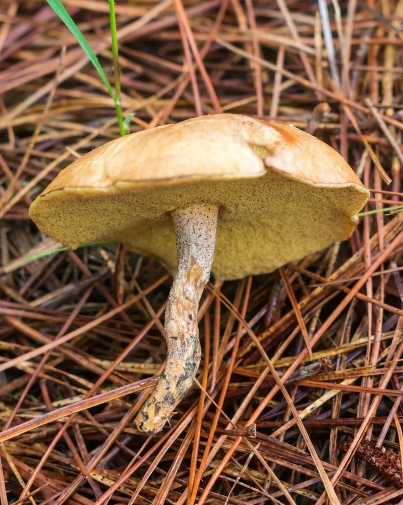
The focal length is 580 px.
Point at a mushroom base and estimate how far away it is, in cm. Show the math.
Pixel: (184, 314)
Endpoints: (159, 429), (202, 203)
Apparent size = sqrt((202 - 159)**2 + (429 - 203)**2) = 230 px
Actual size ~ 6.4 cm
Depth = focal length * actual size / apparent size = 580 * 6.4 / 230 = 16.1 cm
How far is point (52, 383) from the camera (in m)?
0.19
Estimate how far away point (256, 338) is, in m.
0.18
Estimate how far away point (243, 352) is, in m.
0.18
